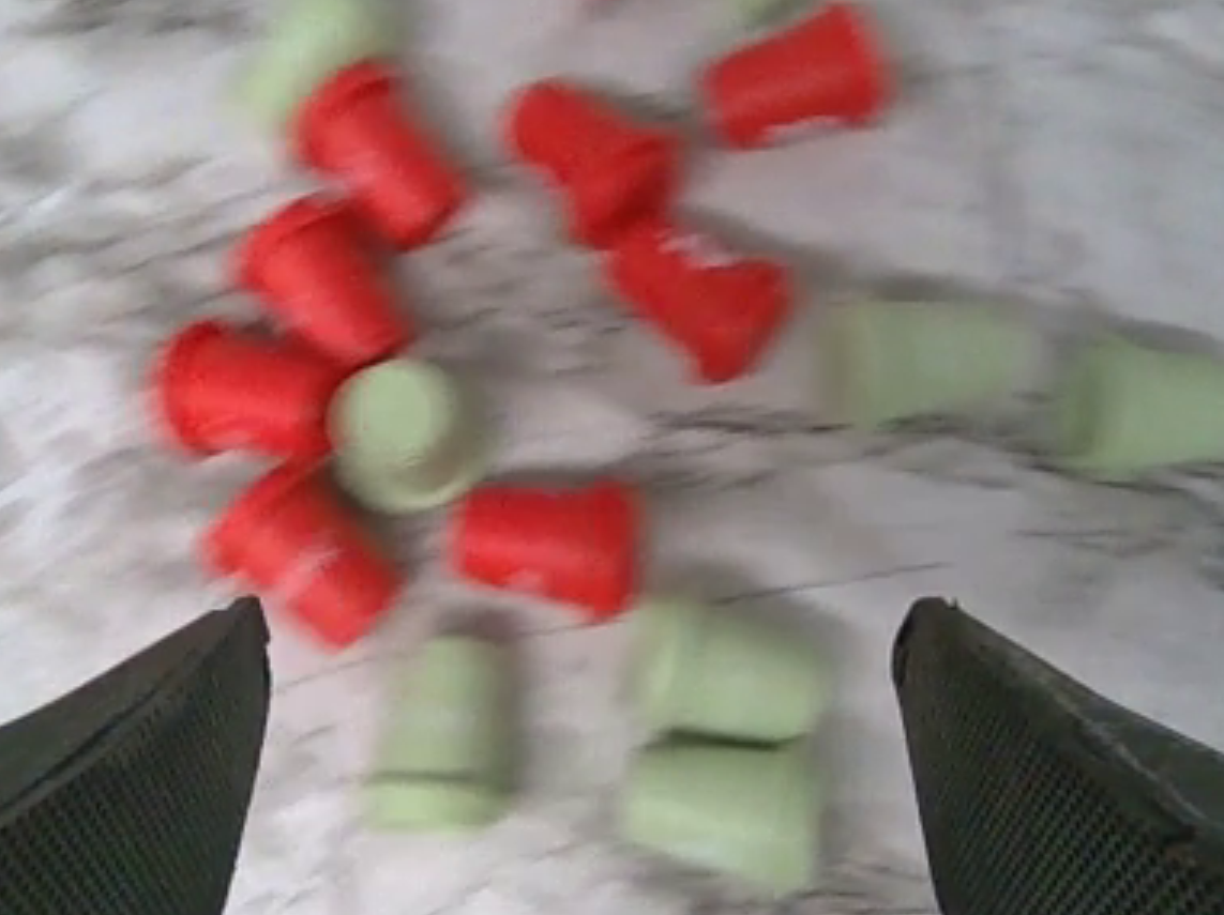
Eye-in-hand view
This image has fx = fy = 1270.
The red pod located at column 804, row 78 has a depth from the camera of thirty-three centimetres.
The span of the red pod located at column 804, row 78 along its longest direction is five centimetres.
The width of the red pod located at column 804, row 78 is three centimetres.
